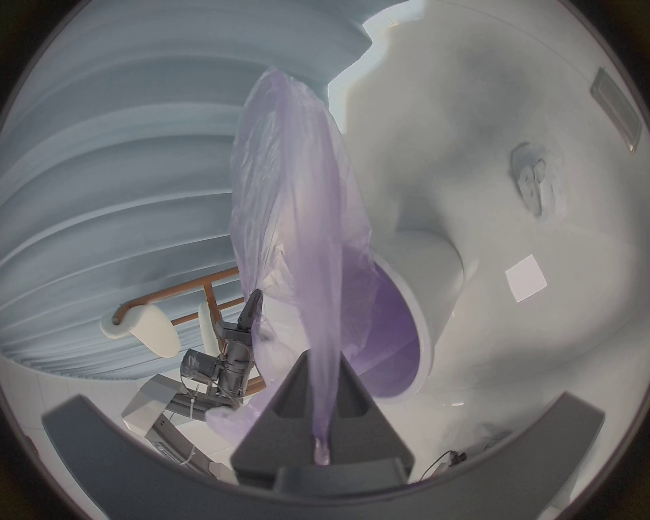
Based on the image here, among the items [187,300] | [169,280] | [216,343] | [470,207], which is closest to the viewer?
[470,207]

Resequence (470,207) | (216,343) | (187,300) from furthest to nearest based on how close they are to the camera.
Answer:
(187,300)
(216,343)
(470,207)

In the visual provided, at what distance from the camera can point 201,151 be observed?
32.4cm

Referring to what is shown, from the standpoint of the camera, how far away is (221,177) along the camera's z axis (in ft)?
1.27

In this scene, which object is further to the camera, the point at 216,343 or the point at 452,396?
the point at 216,343

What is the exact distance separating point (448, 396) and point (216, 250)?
2.923ft

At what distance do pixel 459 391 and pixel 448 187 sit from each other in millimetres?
441

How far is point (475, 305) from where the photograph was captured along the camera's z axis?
257mm

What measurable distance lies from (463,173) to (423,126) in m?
0.12

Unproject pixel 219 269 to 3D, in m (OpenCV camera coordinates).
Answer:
(-0.445, 0.038, 0.675)

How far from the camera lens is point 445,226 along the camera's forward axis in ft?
0.93

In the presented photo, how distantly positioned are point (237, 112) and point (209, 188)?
0.673 ft

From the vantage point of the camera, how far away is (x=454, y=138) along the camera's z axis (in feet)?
0.72

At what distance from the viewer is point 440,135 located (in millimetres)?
236

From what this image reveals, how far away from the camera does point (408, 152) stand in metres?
0.30

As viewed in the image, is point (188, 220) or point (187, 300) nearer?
point (188, 220)

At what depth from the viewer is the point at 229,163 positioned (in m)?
0.38

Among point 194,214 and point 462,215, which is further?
point 194,214

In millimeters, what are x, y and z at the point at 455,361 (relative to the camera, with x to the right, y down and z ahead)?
(282, 216, 289)

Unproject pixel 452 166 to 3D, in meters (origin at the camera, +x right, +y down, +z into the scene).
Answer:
(0.226, -0.165, 0.242)

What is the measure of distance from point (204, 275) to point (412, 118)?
0.85 meters

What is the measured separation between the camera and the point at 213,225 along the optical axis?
1.710ft

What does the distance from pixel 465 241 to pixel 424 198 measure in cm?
11.1
